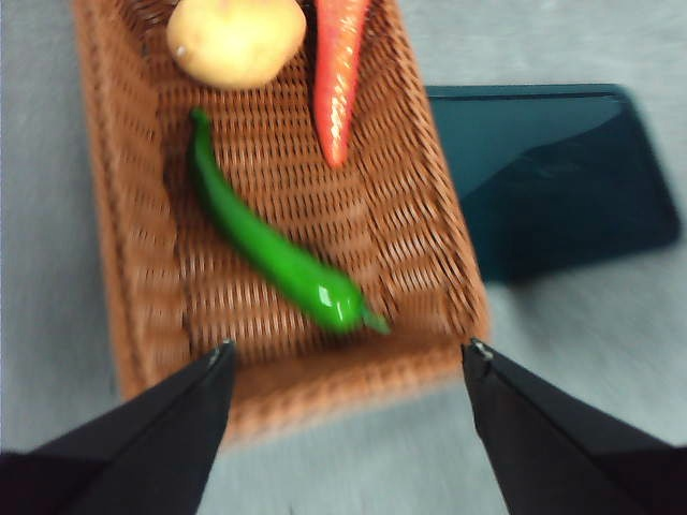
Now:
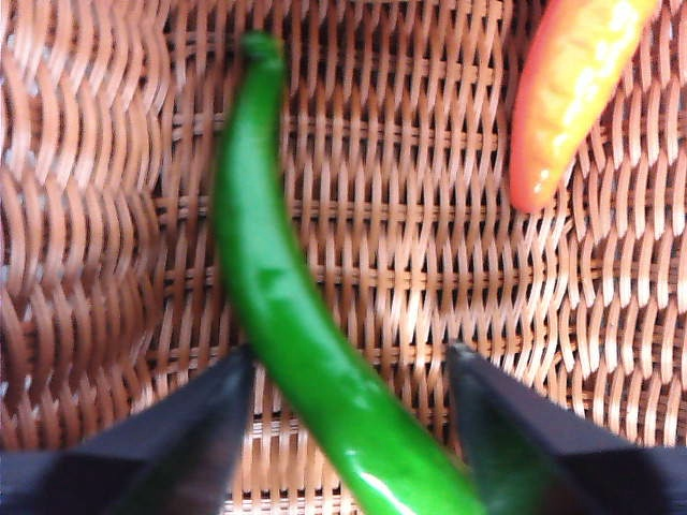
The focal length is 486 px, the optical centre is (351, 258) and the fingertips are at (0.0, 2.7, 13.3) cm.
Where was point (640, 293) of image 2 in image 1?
[391, 190]
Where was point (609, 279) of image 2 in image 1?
[377, 187]
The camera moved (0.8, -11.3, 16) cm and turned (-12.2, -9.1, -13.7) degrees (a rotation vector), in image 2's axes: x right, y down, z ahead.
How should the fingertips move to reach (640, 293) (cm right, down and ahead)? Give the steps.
Match in image 1: (391, 190)
Lens distortion: small
Corrected for the turn = (391, 190) rotated by (12.2, 9.1, 13.7) degrees = (504, 99)
Disparity in y = 99 − 293 = -194 px
Pixels from centre = 99 − 258 = -159 px
Depth = (focal length × move down − pixels from centre × move ahead) / disparity = (486 × (-11.3) − (-159) × 16) / (-194) = (-5491.8 − (-2544)) / (-194) = -2947.8 / (-194) = 15.2 cm
Right of the camera = (x − centre x) × depth / focal length = (640 − 351) × 15.2 / 486 = 9.0 cm
Down from the camera = (y − centre y) × depth / focal length = (293 − 258) × 15.2 / 486 = 1.1 cm
From the fingertips = (right, down, depth) − fingertips = (9.0, 1.1, 15.2) − (0.0, 2.7, 13.3) = (9.0, -1.6, 1.9) cm
Between the fingers? no
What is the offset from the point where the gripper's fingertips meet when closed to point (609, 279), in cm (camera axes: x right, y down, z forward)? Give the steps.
Match in image 1: (377, 187)
Lens distortion: small
Corrected for the turn = (377, 187) rotated by (12.2, 9.1, 13.7) degrees = (490, 93)
Disparity in y = 93 − 279 = -186 px
Pixels from centre = 93 − 258 = -165 px
Depth = (focal length × move down − pixels from centre × move ahead) / disparity = (486 × (-11.3) − (-165) × 16) / (-186) = (-5491.8 − (-2640)) / (-186) = -2851.8 / (-186) = 15.3 cm
Right of the camera = (x − centre x) × depth / focal length = (609 − 351) × 15.3 / 486 = 8.1 cm
Down from the camera = (y − centre y) × depth / focal length = (279 − 258) × 15.3 / 486 = 0.7 cm
From the fingertips = (right, down, depth) − fingertips = (8.1, 0.7, 15.3) − (0.0, 2.7, 13.3) = (8.1, -2.0, 2.0) cm
Between the fingers? no
